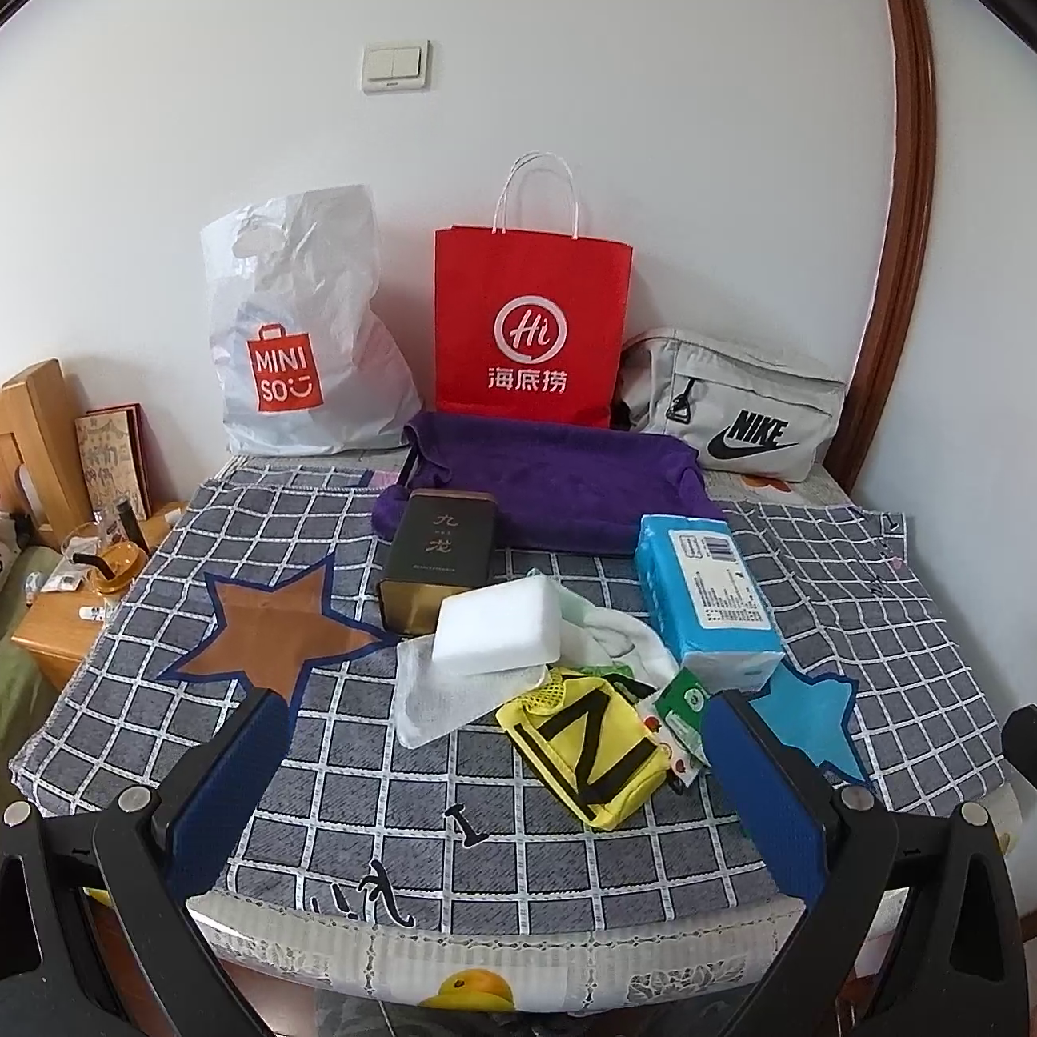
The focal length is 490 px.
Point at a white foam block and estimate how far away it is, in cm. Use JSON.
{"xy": [502, 626], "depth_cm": 30.0}
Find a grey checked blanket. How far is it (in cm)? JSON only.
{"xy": [440, 836], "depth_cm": 26.1}
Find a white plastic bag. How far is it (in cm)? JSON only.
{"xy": [315, 378], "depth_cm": 49.1}
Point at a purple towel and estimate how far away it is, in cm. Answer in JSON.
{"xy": [574, 490], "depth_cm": 55.6}
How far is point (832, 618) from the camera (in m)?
0.414
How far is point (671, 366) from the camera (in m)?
0.583
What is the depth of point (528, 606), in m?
0.298
